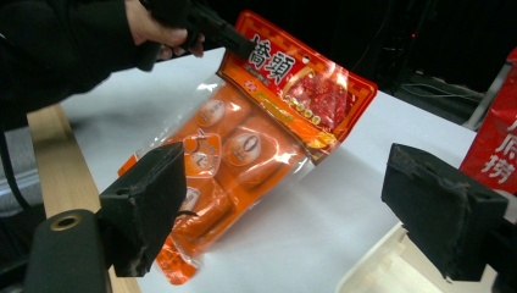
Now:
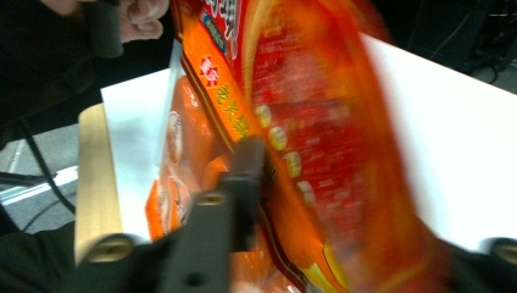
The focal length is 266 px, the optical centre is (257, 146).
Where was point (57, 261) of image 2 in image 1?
[19, 237]
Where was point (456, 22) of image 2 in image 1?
[361, 51]
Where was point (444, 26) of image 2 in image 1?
[353, 53]
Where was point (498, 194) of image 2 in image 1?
[379, 152]
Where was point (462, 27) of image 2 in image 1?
[366, 56]
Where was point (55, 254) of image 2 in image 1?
[15, 231]
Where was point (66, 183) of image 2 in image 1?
out of view
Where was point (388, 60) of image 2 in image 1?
hidden
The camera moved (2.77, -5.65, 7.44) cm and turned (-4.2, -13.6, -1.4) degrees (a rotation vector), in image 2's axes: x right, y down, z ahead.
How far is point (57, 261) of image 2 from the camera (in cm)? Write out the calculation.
In image 1: (19, 237)
Lens distortion: small
Without the rotation = (19, 237) rotated by (4.2, 13.6, 1.4) degrees = (116, 199)
Disparity in y = 199 - 261 = -62 px
Pixels from centre = 199 - 146 = 53 px
Depth = (focal length * move down - pixels from centre * move ahead) / disparity = (266 * (-5.65) - 53 * 7.44) / (-62) = (-1502.9 - 394.32) / (-62) = -1897.22 / (-62) = 30.6 cm
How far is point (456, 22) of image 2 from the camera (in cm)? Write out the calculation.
In image 1: (361, 51)
Lens distortion: small
Without the rotation = (361, 51) rotated by (4.2, 13.6, 1.4) degrees = (451, 17)
Disparity in x = 451 - 456 = -5 px, too small to triangulate
Estimated depth ≈ 121.5 cm
